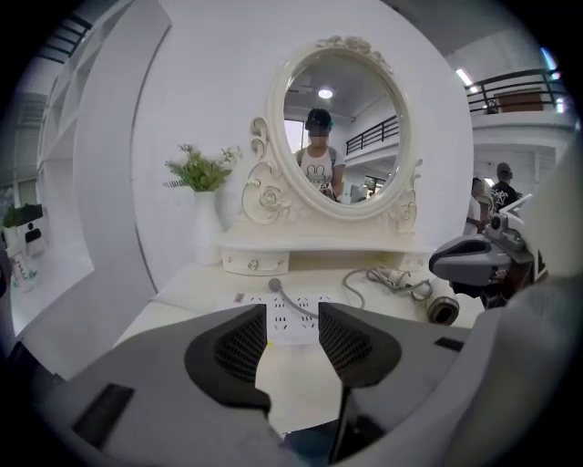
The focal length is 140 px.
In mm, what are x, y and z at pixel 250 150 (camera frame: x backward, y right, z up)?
(-356, -118, 245)

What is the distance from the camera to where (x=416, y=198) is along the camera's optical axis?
1.423 feet

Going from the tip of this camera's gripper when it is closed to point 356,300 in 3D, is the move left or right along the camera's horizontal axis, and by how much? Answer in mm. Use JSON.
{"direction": "right", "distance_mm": 136}

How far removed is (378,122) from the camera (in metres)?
3.339

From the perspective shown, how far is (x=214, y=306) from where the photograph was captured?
22.5cm

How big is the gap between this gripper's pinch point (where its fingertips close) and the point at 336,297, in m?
0.207

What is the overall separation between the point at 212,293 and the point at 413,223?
72.2 centimetres

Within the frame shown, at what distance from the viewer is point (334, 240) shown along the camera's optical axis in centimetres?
38.6

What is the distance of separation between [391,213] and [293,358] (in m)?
0.535

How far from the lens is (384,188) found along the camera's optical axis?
444 mm

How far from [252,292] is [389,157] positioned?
5004 mm

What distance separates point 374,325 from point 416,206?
62.6 cm

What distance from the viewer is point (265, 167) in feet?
1.204

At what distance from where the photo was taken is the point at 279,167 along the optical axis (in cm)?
36.7

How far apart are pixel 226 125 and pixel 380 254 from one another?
0.695 meters

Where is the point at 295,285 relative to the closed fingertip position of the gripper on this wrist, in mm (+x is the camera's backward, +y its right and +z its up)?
(-211, 2, -73)

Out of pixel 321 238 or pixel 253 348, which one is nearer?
pixel 253 348

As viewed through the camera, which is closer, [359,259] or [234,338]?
[234,338]

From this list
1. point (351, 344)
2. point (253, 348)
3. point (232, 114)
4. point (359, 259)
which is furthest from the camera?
point (359, 259)

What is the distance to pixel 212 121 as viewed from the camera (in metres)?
0.320

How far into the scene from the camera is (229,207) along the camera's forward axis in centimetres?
41.5

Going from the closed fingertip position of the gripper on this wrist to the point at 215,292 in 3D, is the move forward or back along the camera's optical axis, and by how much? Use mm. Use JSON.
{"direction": "forward", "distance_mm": 156}

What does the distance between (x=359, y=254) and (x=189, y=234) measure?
61.5cm

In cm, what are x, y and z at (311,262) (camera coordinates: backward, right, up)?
(-43.4, 6.3, -9.1)

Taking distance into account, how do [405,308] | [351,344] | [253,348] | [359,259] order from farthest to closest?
[359,259] > [405,308] > [253,348] > [351,344]

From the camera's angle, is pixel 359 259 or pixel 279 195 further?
pixel 359 259

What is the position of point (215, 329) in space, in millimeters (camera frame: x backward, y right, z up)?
(-62, -42, -53)
